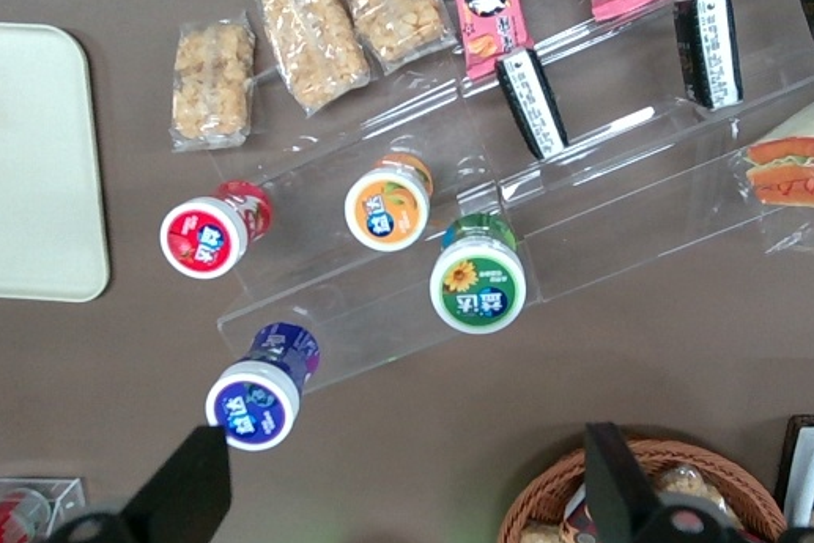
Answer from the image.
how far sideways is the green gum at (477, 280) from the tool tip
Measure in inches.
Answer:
Right: 0.9 in.
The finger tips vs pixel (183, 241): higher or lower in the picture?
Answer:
Lower.
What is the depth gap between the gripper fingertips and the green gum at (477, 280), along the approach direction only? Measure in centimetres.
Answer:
19.2 cm.
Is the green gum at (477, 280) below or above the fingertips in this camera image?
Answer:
Above.
